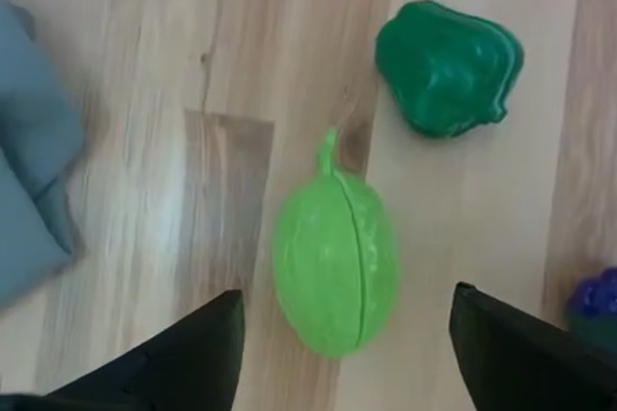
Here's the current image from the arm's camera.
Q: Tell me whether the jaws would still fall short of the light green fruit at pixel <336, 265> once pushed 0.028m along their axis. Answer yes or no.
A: yes
